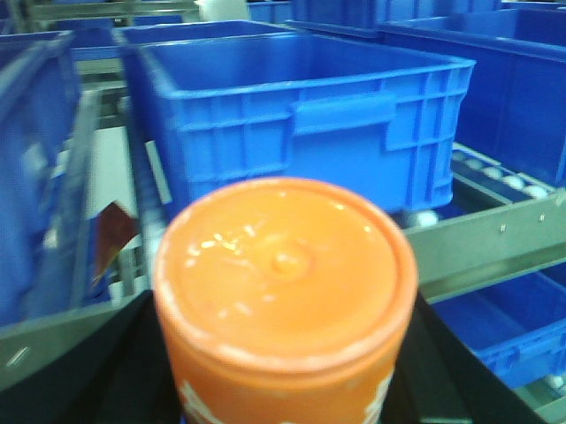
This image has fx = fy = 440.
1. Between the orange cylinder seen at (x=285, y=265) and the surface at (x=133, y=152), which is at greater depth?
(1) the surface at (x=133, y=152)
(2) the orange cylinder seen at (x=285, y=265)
1
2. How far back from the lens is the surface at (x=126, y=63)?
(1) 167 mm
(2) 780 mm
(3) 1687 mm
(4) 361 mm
2
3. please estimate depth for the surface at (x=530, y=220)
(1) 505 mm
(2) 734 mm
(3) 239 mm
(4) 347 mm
1
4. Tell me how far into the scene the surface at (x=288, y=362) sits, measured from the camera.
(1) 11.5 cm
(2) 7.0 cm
2
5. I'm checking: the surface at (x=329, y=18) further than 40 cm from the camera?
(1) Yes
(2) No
1
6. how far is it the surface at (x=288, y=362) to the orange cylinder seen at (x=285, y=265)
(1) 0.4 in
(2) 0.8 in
2
